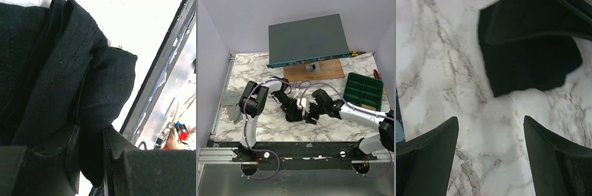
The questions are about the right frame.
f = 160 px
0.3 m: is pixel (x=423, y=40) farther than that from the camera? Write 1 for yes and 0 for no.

0

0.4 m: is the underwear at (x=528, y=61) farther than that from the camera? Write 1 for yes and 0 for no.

0

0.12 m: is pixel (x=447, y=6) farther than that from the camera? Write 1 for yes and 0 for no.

1

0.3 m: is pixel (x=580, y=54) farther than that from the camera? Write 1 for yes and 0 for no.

0

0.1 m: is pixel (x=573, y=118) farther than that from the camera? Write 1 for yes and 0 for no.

1

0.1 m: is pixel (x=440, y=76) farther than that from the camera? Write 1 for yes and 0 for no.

1

